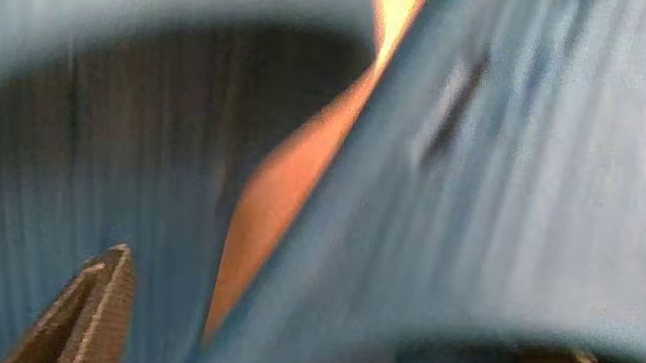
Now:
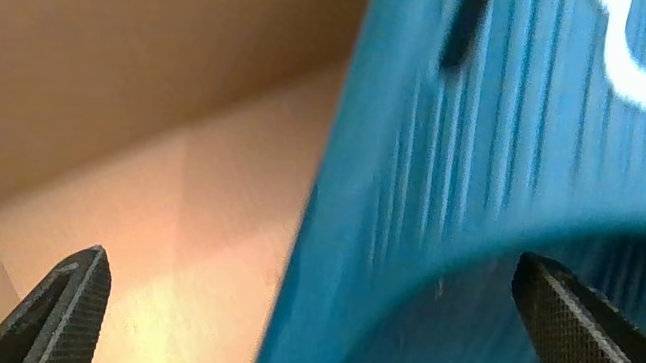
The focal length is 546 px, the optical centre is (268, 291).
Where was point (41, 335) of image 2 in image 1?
on the gripper
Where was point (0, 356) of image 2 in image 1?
on the gripper
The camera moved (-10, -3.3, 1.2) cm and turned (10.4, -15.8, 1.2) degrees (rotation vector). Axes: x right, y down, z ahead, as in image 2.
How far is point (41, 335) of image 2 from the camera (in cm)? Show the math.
Match in image 1: it moves with the camera, so can't triangulate
Estimated depth ≈ 9.2 cm
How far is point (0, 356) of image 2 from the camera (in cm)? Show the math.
Match in image 1: it moves with the camera, so can't triangulate
Estimated depth ≈ 8.7 cm
